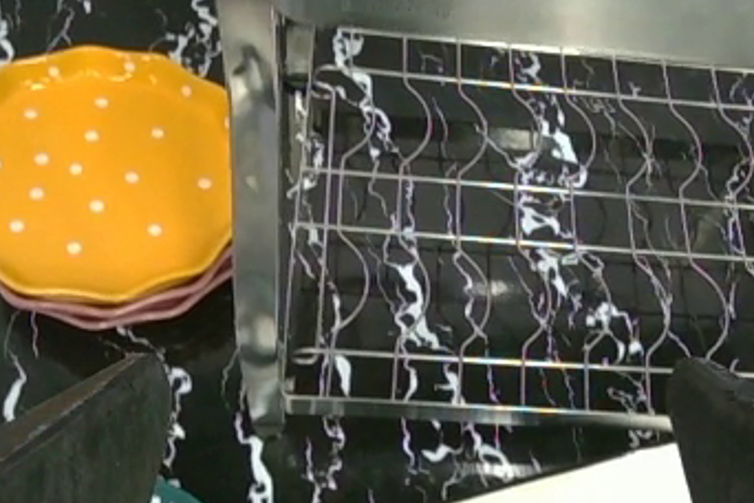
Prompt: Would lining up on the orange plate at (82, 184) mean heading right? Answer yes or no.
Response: No.

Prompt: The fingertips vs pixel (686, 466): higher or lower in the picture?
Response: Higher.

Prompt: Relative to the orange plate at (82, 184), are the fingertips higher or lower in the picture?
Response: Lower.

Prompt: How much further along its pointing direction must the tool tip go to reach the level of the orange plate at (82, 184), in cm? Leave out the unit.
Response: 29.7

